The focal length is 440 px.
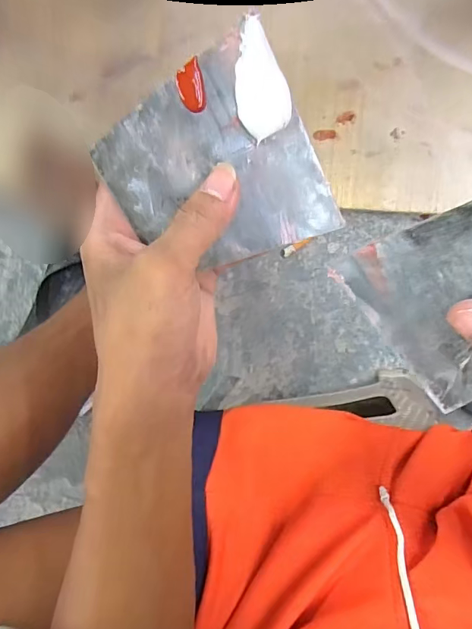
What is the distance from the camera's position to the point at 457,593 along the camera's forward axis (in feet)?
0.943

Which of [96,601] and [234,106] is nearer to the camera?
[234,106]

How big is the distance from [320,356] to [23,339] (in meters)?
0.359

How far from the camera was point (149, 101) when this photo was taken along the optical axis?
208mm

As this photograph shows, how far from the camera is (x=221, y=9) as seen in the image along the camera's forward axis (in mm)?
497

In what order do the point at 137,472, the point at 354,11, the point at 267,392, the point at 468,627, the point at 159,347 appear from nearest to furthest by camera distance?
the point at 159,347
the point at 137,472
the point at 468,627
the point at 354,11
the point at 267,392

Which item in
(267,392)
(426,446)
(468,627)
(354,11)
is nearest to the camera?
(468,627)

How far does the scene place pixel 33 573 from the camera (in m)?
0.331

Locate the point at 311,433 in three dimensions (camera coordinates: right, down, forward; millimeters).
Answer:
(74, 117, 435)

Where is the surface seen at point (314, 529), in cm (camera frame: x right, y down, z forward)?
(6.3, 17.2, 35.3)

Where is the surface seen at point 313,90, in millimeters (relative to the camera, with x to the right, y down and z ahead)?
(88, -255, 504)

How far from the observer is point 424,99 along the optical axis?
0.498 m

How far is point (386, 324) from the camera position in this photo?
240 millimetres

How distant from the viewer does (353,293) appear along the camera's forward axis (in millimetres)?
240

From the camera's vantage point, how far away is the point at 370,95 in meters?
0.498

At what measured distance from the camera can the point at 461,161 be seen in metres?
0.503

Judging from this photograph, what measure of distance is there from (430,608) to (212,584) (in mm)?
146

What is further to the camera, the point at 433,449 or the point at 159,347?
the point at 433,449

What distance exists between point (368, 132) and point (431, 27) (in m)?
0.126

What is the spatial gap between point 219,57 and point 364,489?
0.330m

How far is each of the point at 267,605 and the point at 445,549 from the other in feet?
0.438

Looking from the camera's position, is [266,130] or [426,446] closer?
[266,130]

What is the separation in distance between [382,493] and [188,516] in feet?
0.563
